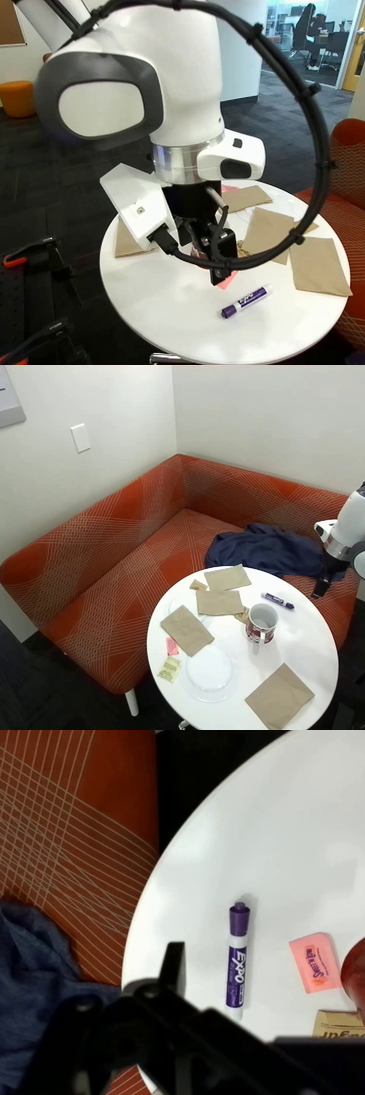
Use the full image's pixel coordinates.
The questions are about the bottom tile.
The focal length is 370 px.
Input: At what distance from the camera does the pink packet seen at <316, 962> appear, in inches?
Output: 13.7 inches or so.
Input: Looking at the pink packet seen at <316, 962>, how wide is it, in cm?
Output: Best guess: 3.6 centimetres.
